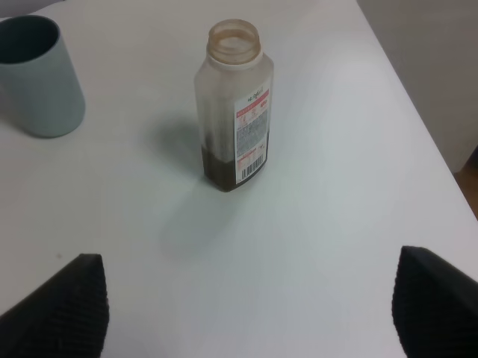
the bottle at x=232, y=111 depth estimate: 34 centimeters
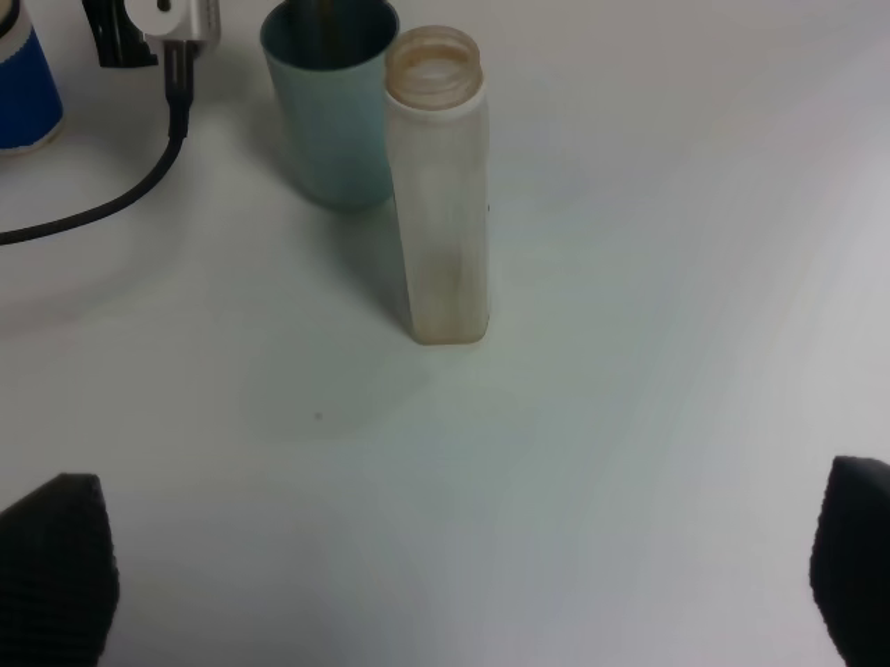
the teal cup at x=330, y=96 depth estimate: 41 centimeters
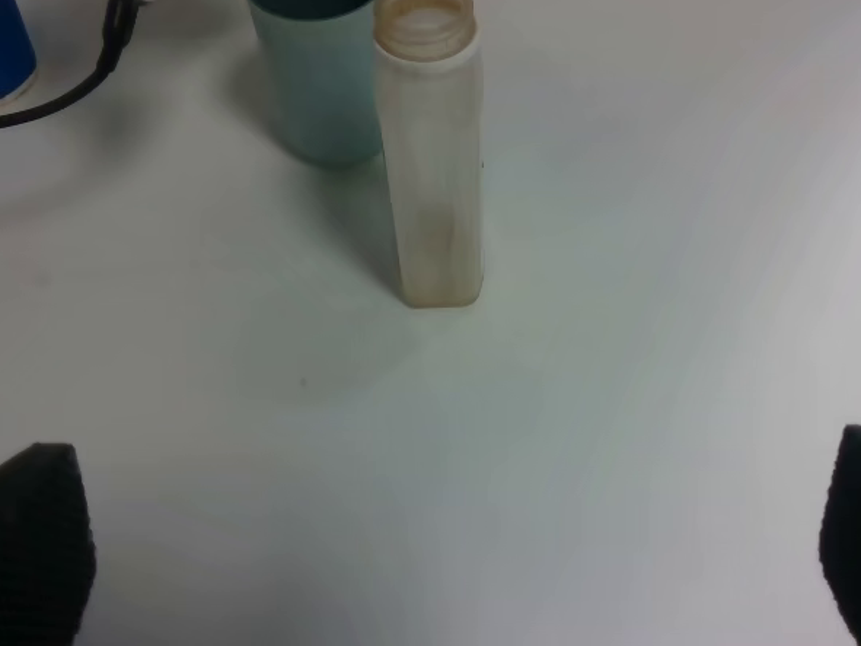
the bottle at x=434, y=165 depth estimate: 34 centimeters
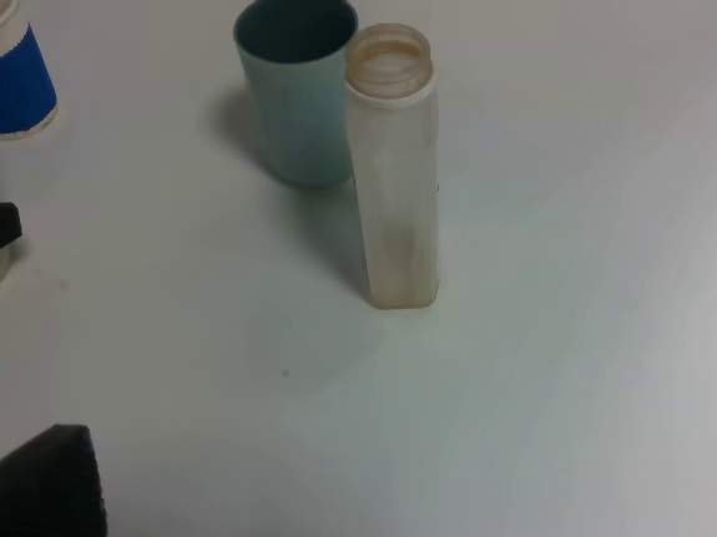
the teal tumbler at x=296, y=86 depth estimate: 41 centimeters
